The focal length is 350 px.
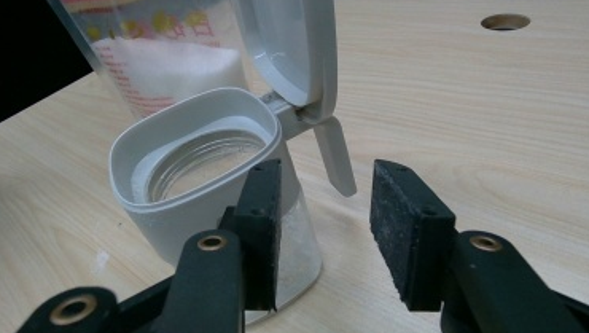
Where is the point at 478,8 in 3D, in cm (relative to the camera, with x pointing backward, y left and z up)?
(-43.4, -23.4, 20.0)

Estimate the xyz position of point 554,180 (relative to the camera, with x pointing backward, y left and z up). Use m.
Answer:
(-0.221, -0.168, -0.009)

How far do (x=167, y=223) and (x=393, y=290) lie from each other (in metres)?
0.128

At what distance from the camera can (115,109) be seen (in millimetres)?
441

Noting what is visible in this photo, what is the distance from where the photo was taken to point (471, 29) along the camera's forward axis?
395 mm

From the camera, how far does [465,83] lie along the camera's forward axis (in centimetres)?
32.0

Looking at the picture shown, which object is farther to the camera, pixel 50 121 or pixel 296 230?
pixel 50 121

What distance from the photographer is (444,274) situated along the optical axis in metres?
0.076

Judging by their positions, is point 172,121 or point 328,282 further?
point 328,282

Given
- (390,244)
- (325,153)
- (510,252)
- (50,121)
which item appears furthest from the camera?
(50,121)

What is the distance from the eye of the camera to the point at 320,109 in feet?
0.468

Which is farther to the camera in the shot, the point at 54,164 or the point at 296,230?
the point at 54,164

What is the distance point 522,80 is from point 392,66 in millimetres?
123

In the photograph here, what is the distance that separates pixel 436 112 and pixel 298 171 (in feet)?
0.430

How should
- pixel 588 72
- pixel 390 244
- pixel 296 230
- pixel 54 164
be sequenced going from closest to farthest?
1. pixel 390 244
2. pixel 296 230
3. pixel 588 72
4. pixel 54 164

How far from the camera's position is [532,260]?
0.610 feet

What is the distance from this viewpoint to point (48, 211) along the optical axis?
311 millimetres

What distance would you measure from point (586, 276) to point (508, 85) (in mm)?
188

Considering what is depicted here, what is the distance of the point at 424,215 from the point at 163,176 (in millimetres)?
142

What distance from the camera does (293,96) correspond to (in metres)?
0.155

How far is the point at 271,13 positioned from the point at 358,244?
142 millimetres

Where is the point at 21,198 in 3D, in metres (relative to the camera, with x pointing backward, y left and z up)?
(-0.337, 0.266, -0.031)

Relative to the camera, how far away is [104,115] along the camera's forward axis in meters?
0.434
